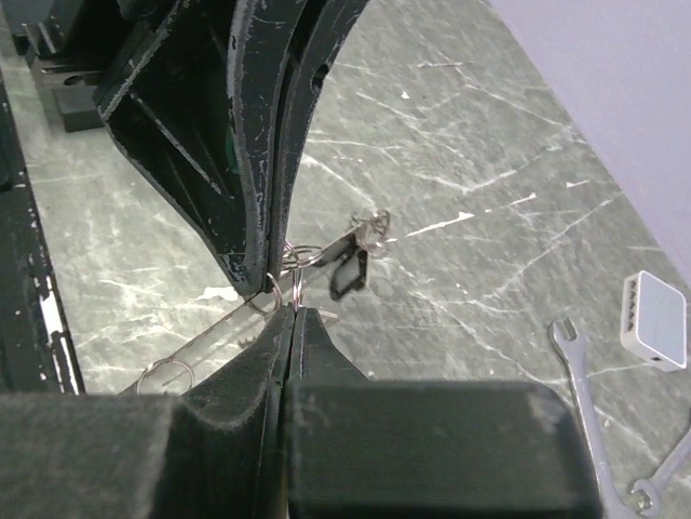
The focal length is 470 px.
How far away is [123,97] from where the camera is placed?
5.64 inches

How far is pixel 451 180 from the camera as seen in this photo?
568 mm

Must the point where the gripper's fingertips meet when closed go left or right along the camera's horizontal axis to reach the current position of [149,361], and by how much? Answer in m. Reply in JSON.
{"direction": "left", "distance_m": 0.140}

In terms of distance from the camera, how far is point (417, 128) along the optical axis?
1.913 feet

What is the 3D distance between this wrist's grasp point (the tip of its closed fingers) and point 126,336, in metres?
0.271

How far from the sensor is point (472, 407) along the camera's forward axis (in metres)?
0.033

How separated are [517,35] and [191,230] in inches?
24.57

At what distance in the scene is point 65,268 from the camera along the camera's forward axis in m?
0.367

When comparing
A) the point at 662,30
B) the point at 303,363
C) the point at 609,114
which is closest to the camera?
the point at 303,363

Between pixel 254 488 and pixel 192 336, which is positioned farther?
pixel 192 336

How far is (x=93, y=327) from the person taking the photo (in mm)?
357

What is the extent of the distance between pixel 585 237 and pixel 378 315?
0.324m

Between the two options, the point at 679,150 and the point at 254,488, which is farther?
the point at 679,150

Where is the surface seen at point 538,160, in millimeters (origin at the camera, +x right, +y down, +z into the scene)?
(257, -132, 641)

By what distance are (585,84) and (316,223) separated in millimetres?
481

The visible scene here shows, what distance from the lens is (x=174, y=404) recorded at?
0.035 meters

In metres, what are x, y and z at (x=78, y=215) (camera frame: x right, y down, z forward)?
(-0.231, -0.038, 0.388)

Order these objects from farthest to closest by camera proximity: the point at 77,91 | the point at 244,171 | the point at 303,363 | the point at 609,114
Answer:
the point at 609,114, the point at 77,91, the point at 244,171, the point at 303,363

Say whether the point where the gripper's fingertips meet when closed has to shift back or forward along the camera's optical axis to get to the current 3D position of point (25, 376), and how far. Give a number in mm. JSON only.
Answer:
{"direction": "forward", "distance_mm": 176}

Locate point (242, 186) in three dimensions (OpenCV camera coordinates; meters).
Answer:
(-0.032, -0.023, 0.145)

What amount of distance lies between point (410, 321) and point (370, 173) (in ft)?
0.563

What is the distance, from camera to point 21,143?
39.6cm

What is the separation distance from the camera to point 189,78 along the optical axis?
0.468 ft

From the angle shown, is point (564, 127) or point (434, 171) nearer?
point (434, 171)

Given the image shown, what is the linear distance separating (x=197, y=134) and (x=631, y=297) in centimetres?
58.2

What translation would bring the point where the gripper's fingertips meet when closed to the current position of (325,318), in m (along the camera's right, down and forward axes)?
(-0.004, 0.036, 0.283)

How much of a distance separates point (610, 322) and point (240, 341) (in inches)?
16.93
